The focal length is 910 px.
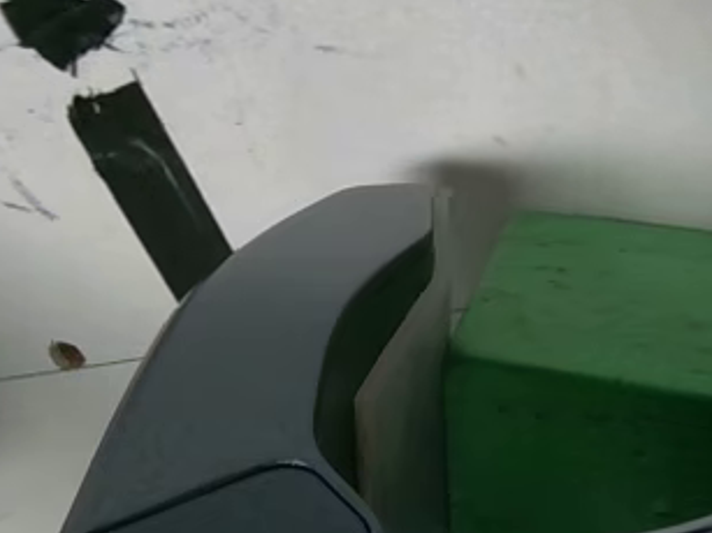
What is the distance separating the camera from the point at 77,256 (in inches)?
7.34

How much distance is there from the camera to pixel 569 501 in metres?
0.112

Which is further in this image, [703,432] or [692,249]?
[692,249]

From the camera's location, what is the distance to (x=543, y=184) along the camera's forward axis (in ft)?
0.450

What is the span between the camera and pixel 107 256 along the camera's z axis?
183 millimetres

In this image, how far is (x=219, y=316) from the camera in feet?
0.308

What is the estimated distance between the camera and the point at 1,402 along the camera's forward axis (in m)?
0.226

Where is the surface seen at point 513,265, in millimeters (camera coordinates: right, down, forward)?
(22, 0, 124)

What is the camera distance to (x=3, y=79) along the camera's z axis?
168 millimetres

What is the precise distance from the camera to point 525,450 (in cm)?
11.2

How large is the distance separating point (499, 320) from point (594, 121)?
0.035 meters

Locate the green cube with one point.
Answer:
(611, 364)

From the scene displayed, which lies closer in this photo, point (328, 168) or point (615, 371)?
point (615, 371)

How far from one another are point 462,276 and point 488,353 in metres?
0.044

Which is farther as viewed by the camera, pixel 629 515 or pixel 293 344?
pixel 629 515

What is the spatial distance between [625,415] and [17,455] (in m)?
0.181

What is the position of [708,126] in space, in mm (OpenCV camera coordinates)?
(49, -19, 123)

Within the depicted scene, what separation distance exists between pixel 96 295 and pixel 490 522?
0.105 m
